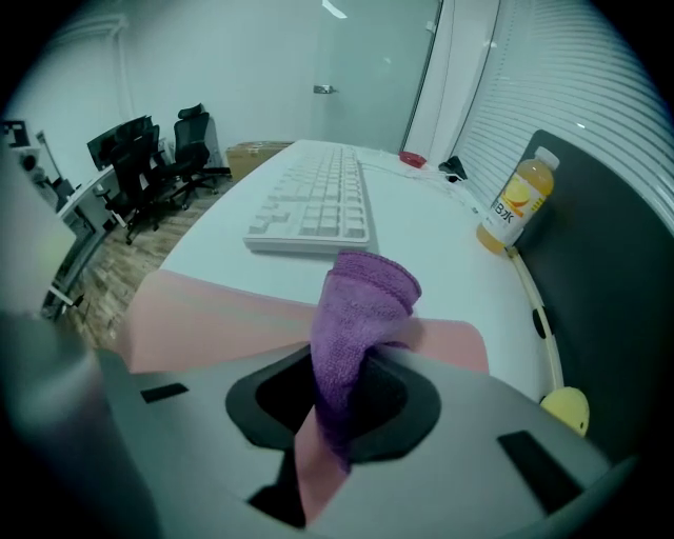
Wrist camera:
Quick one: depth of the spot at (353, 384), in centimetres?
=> 8.0 cm
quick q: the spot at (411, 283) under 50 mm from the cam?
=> No
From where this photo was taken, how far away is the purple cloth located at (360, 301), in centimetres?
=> 8.8 cm
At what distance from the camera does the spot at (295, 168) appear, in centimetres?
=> 24.9 cm
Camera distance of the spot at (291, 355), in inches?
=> 3.2 in
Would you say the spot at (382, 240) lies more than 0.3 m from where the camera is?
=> No
